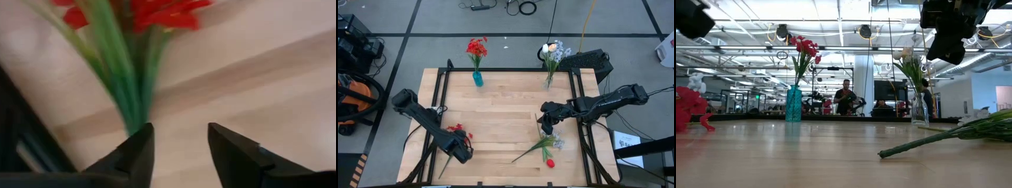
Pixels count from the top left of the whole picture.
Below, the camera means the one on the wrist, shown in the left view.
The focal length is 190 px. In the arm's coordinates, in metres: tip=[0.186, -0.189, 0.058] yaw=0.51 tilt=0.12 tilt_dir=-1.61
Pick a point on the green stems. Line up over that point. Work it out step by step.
Green stems: at (126, 93)
Spot straight below the gripper: (178, 87)
Gap right in the image ≈ -0.041 m
Gap up in the image ≈ 0.004 m
Image right, in the arm's axes = (cos(yaw), sin(yaw)) = (cos(0.51), sin(0.51)) = (0.873, 0.488)
Image up, in the arm's axes = (-sin(yaw), cos(yaw)) = (-0.488, 0.873)
Move = gap right · image right + gap up · image up = -0.041 · (0.873, 0.488) + 0.004 · (-0.488, 0.873) = (-0.038, -0.017) m
Target = tip + move = (0.186, -0.189) + (-0.038, -0.017) = (0.148, -0.206) m
Length of the move = √((-0.038)² + (-0.017)²) = 0.042 m
Lined up to begin with (within 0.02 m)? 0.042 ≥ 0.02, so no
